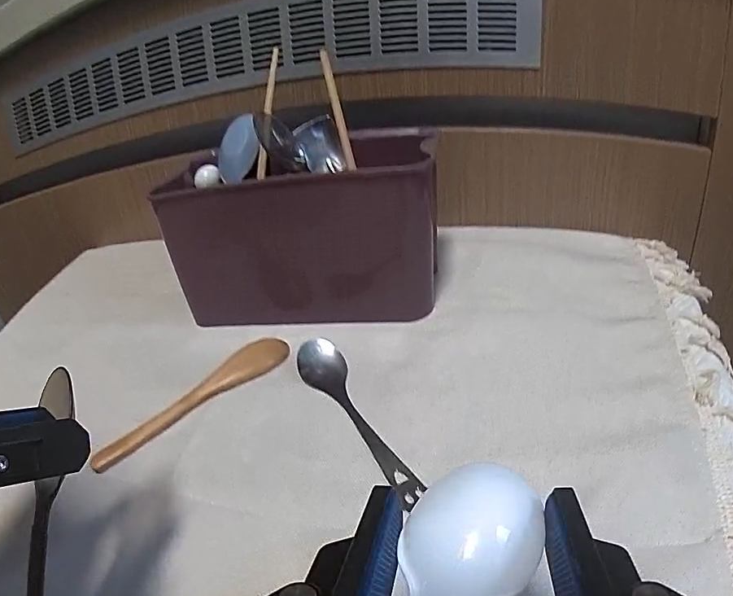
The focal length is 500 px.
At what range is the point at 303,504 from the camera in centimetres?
21.8

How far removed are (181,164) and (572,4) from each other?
37.6cm

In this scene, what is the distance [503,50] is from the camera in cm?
34.6

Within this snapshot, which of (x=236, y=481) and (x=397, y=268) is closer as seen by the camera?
(x=236, y=481)

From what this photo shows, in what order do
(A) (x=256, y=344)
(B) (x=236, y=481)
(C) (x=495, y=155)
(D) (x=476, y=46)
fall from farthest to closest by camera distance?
(C) (x=495, y=155)
(D) (x=476, y=46)
(A) (x=256, y=344)
(B) (x=236, y=481)

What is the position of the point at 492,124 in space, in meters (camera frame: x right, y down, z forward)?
(0.098, -0.147, 0.391)

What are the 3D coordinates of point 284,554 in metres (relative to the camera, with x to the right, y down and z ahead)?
(-0.040, 0.109, 0.196)

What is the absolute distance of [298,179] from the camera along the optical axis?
0.280 metres

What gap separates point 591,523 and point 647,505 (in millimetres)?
28

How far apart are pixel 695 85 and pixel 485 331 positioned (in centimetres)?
26.9

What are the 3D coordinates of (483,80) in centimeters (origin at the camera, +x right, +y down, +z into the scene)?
(8.4, -17.5, 36.3)

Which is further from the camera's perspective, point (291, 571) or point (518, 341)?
point (518, 341)

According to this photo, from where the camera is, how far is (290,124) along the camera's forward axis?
0.426 meters

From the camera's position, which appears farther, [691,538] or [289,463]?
[289,463]

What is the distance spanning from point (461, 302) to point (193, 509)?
0.213m

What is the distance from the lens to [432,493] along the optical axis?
12.2 centimetres

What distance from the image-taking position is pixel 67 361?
35.4cm

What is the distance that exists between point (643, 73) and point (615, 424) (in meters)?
0.280

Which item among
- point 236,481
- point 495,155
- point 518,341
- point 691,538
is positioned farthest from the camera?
point 495,155

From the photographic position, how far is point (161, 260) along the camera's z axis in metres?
0.472

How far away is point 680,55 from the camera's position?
305 mm

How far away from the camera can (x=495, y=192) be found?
16.15 inches

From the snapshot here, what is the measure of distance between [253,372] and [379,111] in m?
0.238
